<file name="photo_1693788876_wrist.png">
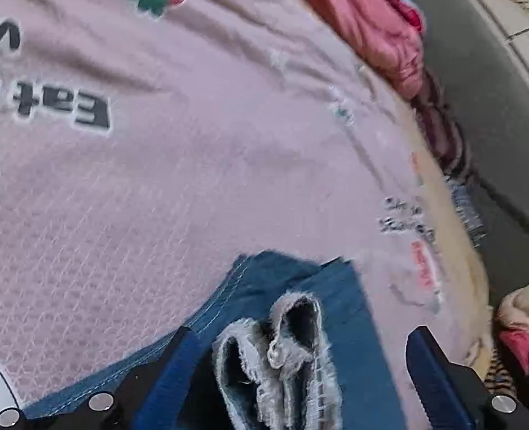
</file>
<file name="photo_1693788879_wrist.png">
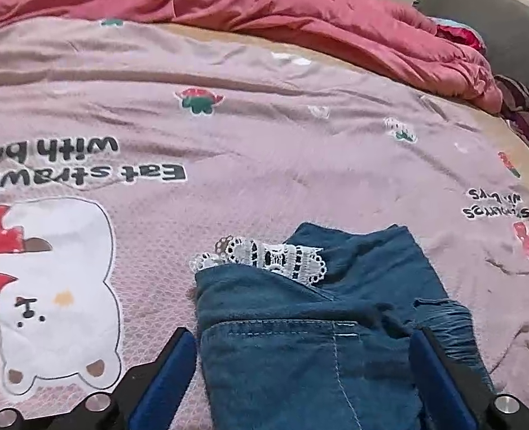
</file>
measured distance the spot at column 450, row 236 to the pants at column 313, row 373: 262 millimeters
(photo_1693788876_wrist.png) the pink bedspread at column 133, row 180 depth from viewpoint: 158 millimeters
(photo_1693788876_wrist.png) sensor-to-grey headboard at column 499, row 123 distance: 1314 millimeters
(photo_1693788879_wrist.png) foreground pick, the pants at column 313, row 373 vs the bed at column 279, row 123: The pants
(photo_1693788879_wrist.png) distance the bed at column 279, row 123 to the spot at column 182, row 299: 251 millimeters
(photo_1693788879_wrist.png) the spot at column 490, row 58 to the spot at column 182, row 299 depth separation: 1158 millimeters
